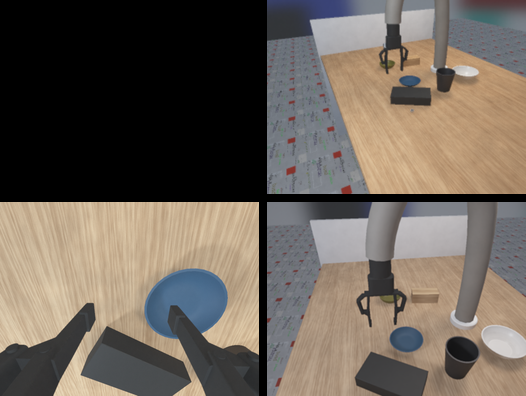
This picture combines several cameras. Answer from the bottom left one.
> Could you estimate how far the bowl seen at (191, 297) is from the camera?
Options: 111 millimetres | 252 millimetres | 167 millimetres
167 millimetres
> How much farther from the viewer is the surface at (83, 349) than the box seen at (134, 366)?
Options: 40 millimetres | 21 millimetres
40 millimetres
> distance the box seen at (134, 366) and the bowl seen at (191, 297)
Options: 72 millimetres | 129 millimetres
129 millimetres
> How far back from the lens is the surface at (208, 293)?
Options: 160 millimetres | 43 millimetres | 83 millimetres | 23 millimetres
160 millimetres
> In this picture, how far from the camera is the surface at (120, 309)?
Options: 312 millimetres | 108 millimetres | 183 millimetres
183 millimetres
